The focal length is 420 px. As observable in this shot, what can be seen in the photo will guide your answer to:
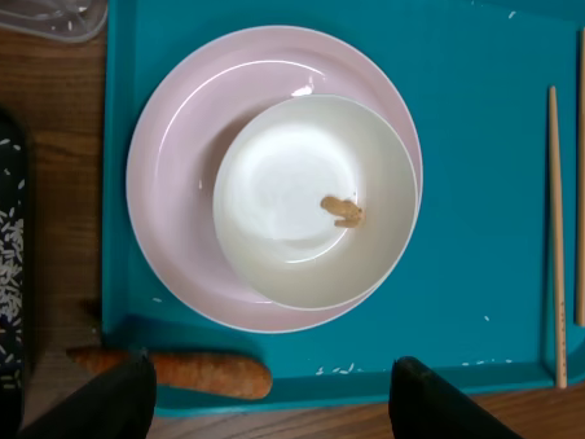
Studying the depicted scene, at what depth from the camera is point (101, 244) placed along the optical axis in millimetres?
252

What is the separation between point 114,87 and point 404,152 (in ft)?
0.55

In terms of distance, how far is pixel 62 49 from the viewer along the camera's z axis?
0.23 metres

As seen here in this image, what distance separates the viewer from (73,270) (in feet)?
0.82

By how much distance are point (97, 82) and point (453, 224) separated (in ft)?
0.86

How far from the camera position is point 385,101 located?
26.9cm

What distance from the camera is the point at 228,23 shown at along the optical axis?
0.25 m

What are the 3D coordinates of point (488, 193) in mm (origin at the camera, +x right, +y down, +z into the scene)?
(149, -20, 325)

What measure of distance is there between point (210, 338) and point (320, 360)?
0.08m

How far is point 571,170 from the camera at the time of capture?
0.34 meters

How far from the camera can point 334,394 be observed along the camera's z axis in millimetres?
300

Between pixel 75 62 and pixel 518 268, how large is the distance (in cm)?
34.9

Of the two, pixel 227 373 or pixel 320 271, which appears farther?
pixel 320 271

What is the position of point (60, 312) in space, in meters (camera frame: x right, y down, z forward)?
(-0.143, 0.057, 0.251)

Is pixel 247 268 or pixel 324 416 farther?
pixel 324 416

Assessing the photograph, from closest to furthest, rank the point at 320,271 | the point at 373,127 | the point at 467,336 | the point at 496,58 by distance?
1. the point at 373,127
2. the point at 320,271
3. the point at 496,58
4. the point at 467,336

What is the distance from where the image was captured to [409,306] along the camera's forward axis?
0.32 metres

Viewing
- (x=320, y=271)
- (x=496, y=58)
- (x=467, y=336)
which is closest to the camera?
(x=320, y=271)

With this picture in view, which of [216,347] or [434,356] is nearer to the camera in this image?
[216,347]

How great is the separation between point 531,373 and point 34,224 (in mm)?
390

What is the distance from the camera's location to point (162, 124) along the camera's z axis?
232 millimetres

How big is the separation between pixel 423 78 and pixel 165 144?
183 mm

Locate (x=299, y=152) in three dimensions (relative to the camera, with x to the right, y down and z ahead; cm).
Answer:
(0.4, -4.3, 27.0)
